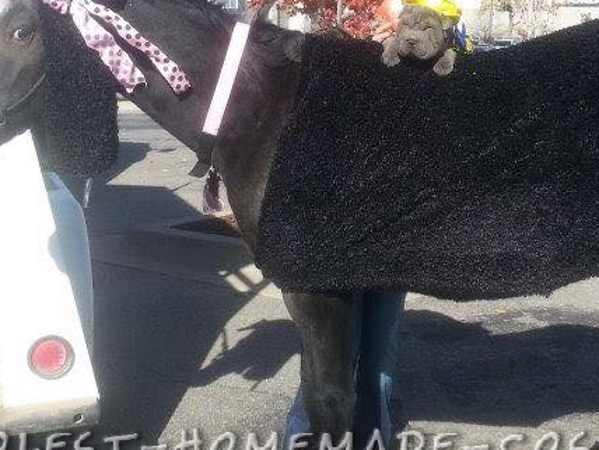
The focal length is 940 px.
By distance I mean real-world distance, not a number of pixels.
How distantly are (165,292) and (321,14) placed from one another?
3068mm

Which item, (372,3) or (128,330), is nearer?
(128,330)

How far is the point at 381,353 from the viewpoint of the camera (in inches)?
143

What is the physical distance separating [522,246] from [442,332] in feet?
9.52

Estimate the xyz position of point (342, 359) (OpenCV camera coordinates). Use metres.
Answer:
(0.14, 0.43, 3.04)

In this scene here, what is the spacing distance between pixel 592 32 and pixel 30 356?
2340 millimetres

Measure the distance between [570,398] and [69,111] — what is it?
291 centimetres

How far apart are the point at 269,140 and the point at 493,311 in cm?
352

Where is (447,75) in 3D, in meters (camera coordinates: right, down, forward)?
(0.45, -0.45, 2.79)

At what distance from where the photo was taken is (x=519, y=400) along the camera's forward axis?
4.56 metres

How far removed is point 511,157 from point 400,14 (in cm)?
57

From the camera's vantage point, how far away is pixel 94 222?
8974 millimetres

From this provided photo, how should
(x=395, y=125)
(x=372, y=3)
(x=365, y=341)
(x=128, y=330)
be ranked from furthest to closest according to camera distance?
(x=372, y=3) > (x=128, y=330) > (x=365, y=341) > (x=395, y=125)

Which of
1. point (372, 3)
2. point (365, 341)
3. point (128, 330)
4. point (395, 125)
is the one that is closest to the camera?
point (395, 125)

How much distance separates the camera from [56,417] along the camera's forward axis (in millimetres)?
3605

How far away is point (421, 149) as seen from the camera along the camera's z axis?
8.87ft

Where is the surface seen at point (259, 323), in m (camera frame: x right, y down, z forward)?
(-0.24, 0.61, 5.91)

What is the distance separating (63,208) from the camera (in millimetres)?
4500

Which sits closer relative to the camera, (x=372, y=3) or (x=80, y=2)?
(x=80, y=2)

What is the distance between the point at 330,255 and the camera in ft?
9.13

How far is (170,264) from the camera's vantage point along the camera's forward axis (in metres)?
7.35

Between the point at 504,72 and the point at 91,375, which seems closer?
the point at 504,72

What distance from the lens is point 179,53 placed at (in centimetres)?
295
